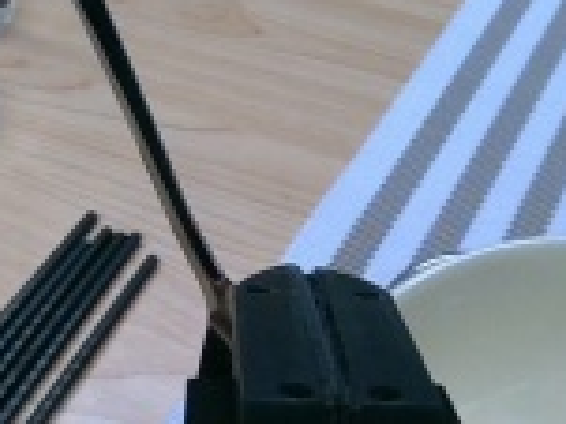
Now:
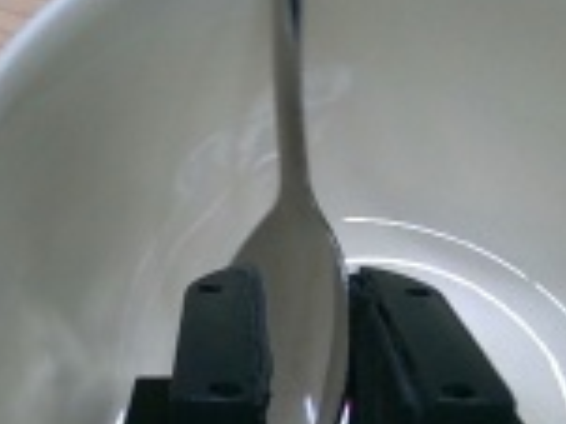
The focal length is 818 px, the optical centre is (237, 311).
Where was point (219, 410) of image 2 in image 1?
on the gripper
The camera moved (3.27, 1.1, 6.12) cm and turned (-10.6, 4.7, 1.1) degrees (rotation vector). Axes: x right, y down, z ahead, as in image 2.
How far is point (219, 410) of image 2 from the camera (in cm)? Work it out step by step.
Same point in image 1: it moves with the camera, so can't triangulate
Depth by eye ≈ 7.5 cm
